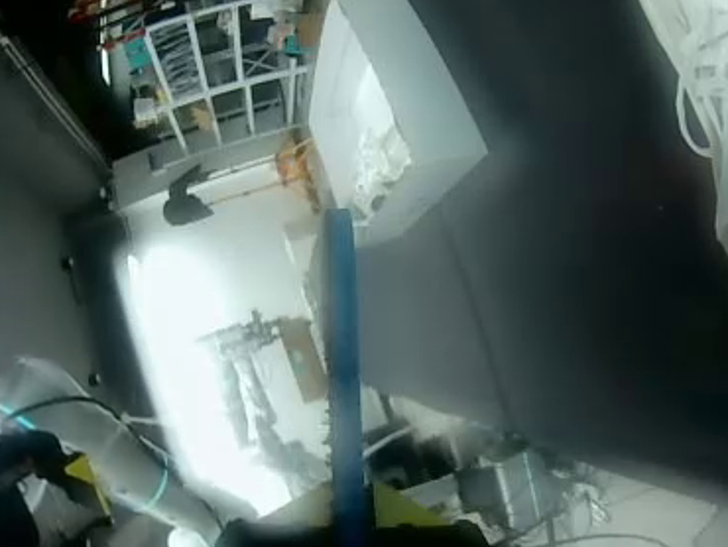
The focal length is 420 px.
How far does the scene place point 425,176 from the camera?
0.492 metres

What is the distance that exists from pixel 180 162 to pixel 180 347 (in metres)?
2.350

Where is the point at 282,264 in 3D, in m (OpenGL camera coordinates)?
(-0.943, 0.112, -4.761)

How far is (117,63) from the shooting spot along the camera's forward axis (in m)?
3.754

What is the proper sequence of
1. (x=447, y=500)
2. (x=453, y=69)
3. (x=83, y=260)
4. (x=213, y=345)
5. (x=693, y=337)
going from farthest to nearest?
(x=83, y=260)
(x=447, y=500)
(x=213, y=345)
(x=453, y=69)
(x=693, y=337)

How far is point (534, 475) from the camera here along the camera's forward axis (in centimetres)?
171.5

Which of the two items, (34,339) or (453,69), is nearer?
(453,69)

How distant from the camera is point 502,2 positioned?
1.079 ft

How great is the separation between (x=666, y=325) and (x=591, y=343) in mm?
105

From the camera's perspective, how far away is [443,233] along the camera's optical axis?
63.3 cm

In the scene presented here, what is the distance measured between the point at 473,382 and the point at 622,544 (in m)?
1.484

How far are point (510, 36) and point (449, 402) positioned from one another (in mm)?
700

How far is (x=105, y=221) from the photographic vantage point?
14.811ft

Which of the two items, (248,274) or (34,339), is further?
(248,274)

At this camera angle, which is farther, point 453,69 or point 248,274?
point 248,274

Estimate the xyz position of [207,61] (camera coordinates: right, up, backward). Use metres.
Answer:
(-1.543, 2.194, -3.618)

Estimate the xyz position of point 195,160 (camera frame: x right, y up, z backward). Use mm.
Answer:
(-2117, 1496, -4884)

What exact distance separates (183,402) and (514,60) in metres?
4.638

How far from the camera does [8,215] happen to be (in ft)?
8.207

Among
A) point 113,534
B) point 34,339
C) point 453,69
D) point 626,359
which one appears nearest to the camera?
point 626,359

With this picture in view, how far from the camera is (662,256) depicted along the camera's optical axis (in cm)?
26.4

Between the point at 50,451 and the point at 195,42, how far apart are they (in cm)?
370.5

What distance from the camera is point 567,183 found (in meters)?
0.349
